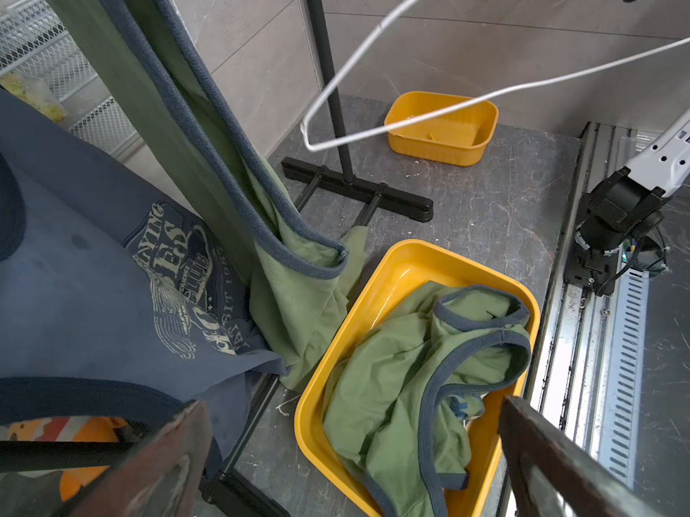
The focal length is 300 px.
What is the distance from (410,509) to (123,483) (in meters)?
0.354

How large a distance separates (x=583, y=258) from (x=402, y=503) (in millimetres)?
471

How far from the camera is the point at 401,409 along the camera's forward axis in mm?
402

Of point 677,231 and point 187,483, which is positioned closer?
point 187,483

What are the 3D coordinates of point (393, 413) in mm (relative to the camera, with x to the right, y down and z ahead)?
(64, 192, 400)

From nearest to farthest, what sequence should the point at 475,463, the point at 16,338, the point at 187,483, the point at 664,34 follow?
the point at 187,483, the point at 16,338, the point at 475,463, the point at 664,34

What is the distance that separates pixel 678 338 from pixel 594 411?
17.7 cm

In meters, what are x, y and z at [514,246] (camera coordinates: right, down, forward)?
(0.326, -0.023, 0.564)

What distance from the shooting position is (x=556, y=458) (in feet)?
0.229

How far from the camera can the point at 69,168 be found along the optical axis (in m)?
0.286

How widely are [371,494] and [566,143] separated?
0.758 meters

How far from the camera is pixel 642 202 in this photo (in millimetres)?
401

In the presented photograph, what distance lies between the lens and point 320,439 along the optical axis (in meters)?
0.444

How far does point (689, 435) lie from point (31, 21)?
1.010m

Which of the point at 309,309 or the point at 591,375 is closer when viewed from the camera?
the point at 309,309

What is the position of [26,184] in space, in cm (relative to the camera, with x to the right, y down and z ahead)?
(-22.1, -4.8, 21.2)

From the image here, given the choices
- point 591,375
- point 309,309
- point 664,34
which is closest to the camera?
point 309,309

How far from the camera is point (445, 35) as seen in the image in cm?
69.7

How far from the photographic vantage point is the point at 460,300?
1.506 ft

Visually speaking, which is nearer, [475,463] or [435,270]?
[475,463]

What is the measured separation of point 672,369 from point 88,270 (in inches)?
27.66

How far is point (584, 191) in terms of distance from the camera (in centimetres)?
59.1

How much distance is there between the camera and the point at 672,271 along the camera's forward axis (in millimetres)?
489
